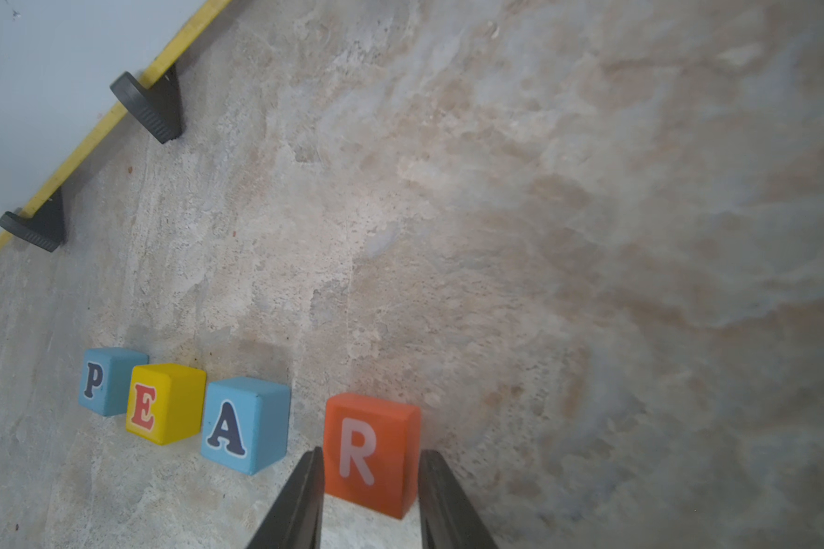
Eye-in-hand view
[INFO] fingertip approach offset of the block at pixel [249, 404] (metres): 0.028
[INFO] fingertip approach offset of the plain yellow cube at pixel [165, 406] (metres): 0.044
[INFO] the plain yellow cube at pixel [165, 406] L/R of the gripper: left
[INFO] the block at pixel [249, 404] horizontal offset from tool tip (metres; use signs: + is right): -0.048
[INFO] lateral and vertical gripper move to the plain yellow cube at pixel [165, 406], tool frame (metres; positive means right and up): -0.096, -0.024
